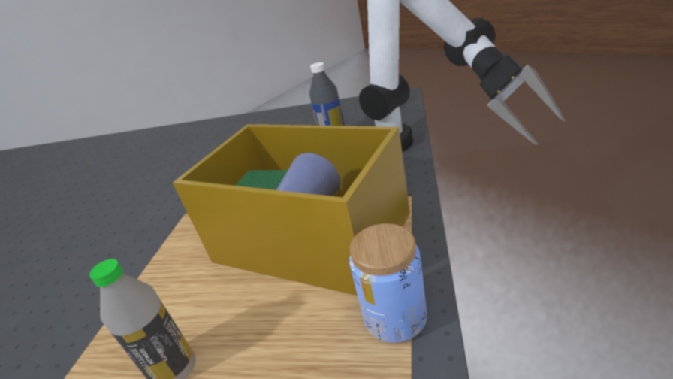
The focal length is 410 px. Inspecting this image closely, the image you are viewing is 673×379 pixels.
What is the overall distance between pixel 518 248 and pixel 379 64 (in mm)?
1105

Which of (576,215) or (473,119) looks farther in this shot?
(473,119)

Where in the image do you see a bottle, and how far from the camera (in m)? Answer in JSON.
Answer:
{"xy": [142, 324], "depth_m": 0.471}

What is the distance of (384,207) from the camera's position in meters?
0.614

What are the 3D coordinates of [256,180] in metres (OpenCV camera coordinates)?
(-0.136, -0.016, 0.698)

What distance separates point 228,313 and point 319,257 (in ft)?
0.551

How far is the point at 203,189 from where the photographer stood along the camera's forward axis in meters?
0.608

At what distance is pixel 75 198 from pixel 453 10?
100.7cm

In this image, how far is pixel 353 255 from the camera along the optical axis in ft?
1.545

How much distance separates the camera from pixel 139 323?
46.8 centimetres

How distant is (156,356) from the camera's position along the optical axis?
1.628ft

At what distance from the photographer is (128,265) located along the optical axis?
770 millimetres

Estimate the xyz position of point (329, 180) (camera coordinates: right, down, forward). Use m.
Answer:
(-0.011, -0.013, 0.621)

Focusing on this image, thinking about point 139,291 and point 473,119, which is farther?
point 473,119

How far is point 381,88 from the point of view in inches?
33.19

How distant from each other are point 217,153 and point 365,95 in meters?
0.342

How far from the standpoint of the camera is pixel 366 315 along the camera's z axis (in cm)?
50.9

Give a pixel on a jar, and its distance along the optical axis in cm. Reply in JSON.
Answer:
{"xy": [389, 282], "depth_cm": 45.4}

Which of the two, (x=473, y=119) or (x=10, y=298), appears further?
(x=473, y=119)
